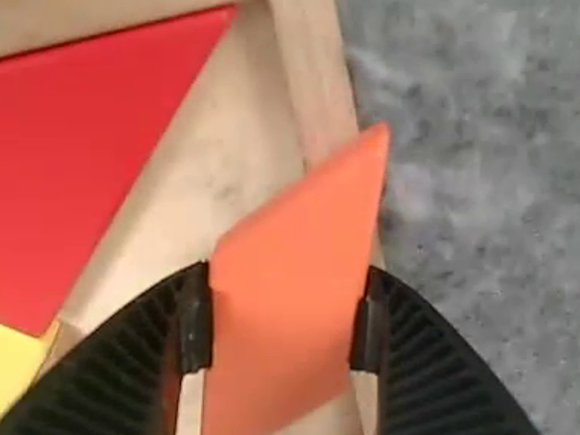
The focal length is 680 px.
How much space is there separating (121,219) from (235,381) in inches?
1.48

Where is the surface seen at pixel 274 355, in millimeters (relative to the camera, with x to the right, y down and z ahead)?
(-3, 26, 129)

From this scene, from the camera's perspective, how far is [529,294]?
0.143m

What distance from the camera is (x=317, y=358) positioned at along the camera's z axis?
5.08 inches

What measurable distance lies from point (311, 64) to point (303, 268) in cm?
3.5

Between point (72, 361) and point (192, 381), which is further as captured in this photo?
point (192, 381)

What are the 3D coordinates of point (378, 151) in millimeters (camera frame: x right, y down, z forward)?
(15, -11, 112)

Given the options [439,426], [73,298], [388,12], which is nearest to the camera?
[439,426]

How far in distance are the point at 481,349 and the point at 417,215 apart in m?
0.037

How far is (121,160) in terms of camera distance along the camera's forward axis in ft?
0.375

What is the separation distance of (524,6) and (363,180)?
0.041 meters

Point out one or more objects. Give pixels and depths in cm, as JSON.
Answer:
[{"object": "tray", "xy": [309, 44], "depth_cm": 10.8}]

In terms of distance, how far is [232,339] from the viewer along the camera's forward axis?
0.419 feet

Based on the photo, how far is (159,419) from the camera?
0.093 metres

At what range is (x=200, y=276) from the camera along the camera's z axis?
4.81 inches

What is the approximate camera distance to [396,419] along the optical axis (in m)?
0.092

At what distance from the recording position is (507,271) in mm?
140

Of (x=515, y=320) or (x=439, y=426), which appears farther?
(x=515, y=320)
